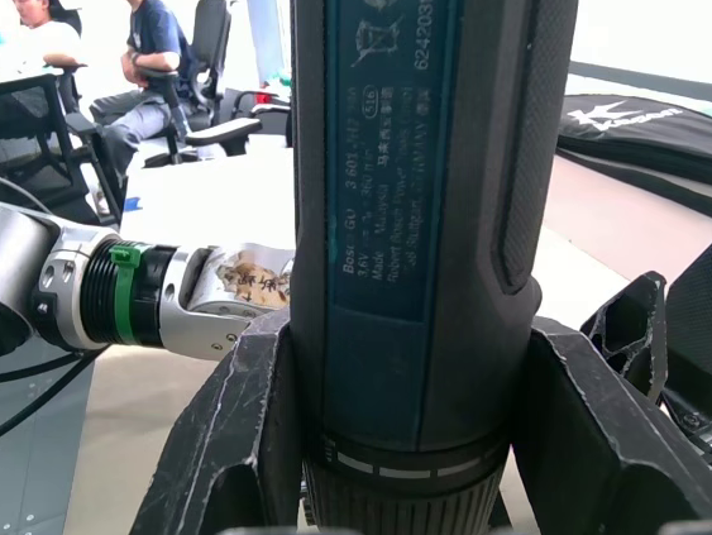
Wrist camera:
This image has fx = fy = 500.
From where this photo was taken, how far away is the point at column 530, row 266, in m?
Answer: 0.066 metres.
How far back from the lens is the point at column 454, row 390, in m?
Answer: 0.069 metres.
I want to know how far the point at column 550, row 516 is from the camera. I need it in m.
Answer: 0.071 metres.
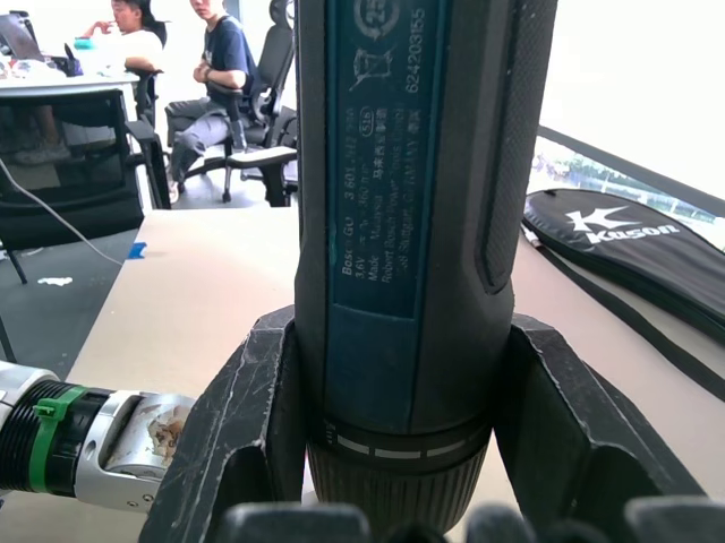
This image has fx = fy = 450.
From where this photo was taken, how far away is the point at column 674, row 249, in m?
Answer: 0.583 metres.
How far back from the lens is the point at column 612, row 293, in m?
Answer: 0.531 metres.
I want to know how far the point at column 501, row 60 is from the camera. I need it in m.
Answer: 0.056 metres.
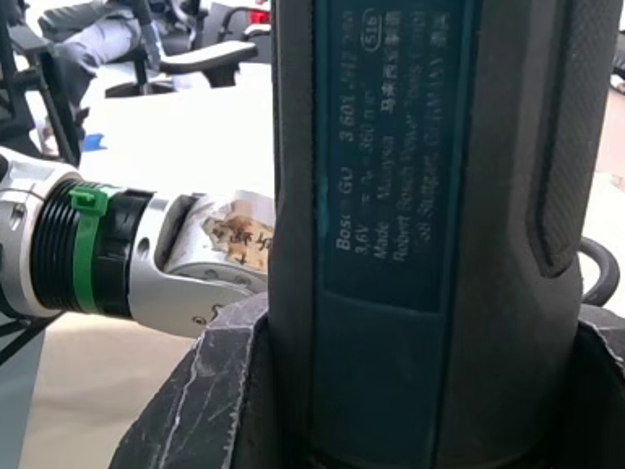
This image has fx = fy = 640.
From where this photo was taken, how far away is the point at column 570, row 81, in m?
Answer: 0.059 metres.
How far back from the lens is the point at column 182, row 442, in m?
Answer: 0.063 metres.
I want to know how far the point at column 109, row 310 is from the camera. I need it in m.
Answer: 0.265 metres.
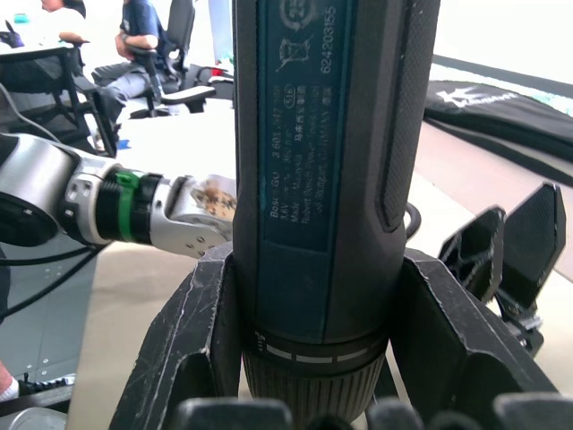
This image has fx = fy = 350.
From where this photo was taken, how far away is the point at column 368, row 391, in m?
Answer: 0.087 metres.
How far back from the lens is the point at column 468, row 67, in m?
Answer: 1.005 metres.
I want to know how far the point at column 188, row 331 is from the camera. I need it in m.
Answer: 0.060 metres.
